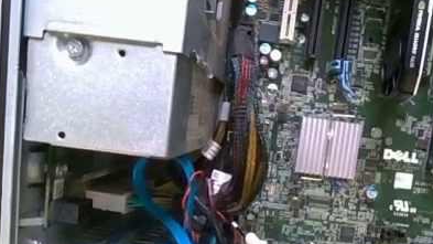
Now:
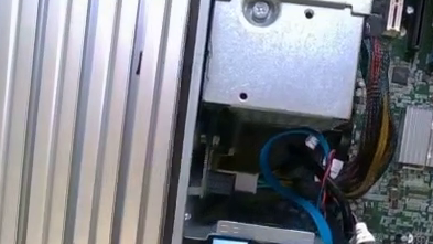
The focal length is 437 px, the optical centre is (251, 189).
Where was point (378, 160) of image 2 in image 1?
[250, 179]
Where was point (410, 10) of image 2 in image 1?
[305, 18]
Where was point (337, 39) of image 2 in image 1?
[150, 77]
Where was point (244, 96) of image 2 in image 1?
[62, 135]
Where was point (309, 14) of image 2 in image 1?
[121, 53]
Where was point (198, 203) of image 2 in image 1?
[49, 230]
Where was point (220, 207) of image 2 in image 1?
[79, 230]
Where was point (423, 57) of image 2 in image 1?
[323, 66]
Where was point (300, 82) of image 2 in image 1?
[115, 120]
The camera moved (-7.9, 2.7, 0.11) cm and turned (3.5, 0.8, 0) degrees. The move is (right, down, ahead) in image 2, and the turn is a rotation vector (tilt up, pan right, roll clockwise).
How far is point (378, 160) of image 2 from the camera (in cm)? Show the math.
In image 1: (250, 179)
Lens distortion: small
Corrected for the turn = (250, 179) rotated by (-3.5, -0.8, 0) degrees = (244, 206)
Shift in x = 244 − 378 = -134 px
Pixels from centre = 244 − 251 = -7 px
Depth = (focal length × move right − pixels from centre × move ahead) ÷ shift = (437 × (-7.9) − (-7) × 0.11) ÷ (-134) = (-3452.3 − (-0.77)) ÷ (-134) = -3451.53 ÷ (-134) = 25.8 cm
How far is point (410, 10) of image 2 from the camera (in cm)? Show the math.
In image 1: (305, 18)
Lens distortion: small
Corrected for the turn = (305, 18) rotated by (-3.5, -0.8, 0) degrees = (298, 48)
Shift in x = 298 − 410 = -112 px
Pixels from centre = 298 − 251 = 47 px
Depth = (focal length × move right − pixels from centre × move ahead) ÷ shift = (437 × (-7.9) − 47 × 0.11) ÷ (-112) = (-3452.3 − 5.17) ÷ (-112) = -3457.47 ÷ (-112) = 30.9 cm
